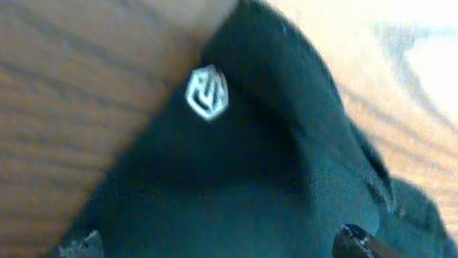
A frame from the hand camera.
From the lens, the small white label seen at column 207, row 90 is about 12.0 centimetres away.
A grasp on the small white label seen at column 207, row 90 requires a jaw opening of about 1.4 centimetres.
